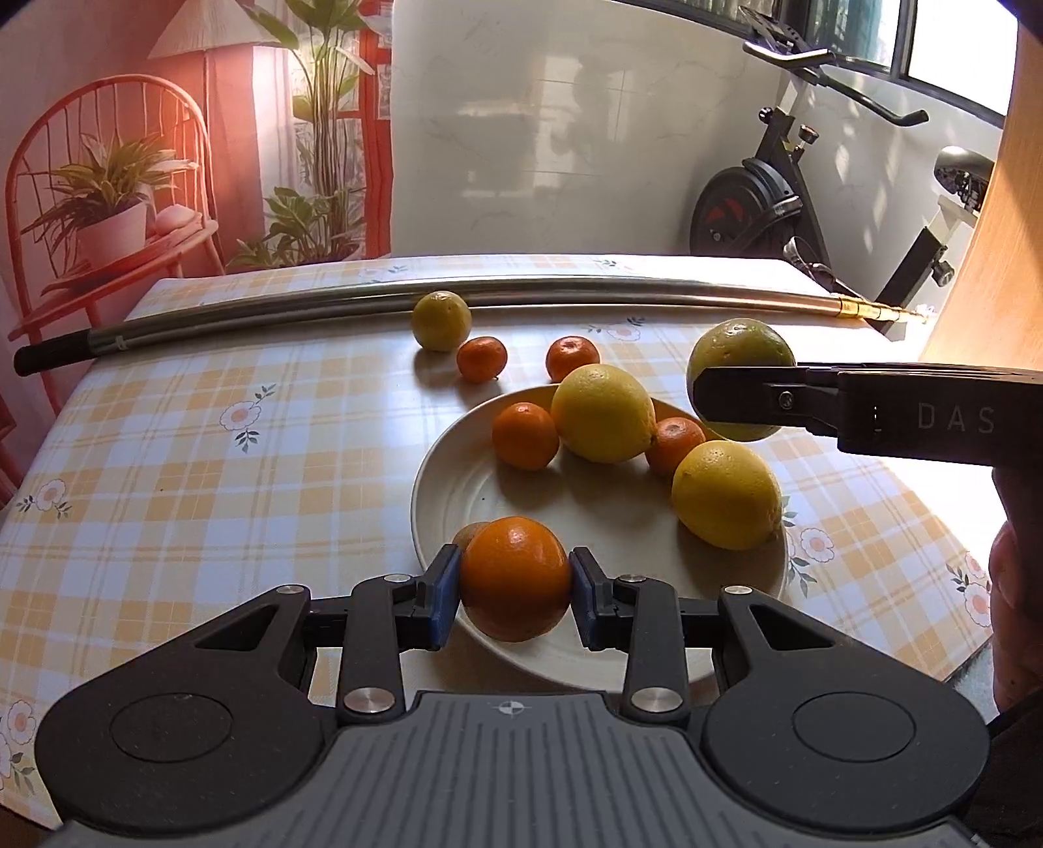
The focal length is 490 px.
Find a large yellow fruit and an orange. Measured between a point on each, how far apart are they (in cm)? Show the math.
Large yellow fruit: at (603, 413), depth ≈ 26.1 cm
Orange: at (515, 575), depth ≈ 12.7 cm
Difference across the image ≈ 7.0 cm
Depth difference = 26.1 − 12.7 = 13.4 cm
Distance = √(difference across the image² + depth difference²) = √(7.0² + 13.4²) = 15.1 cm
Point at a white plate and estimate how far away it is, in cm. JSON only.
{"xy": [613, 511], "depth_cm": 26.4}
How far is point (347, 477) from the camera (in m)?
0.273
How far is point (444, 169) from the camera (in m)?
1.268
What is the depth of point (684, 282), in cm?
45.4
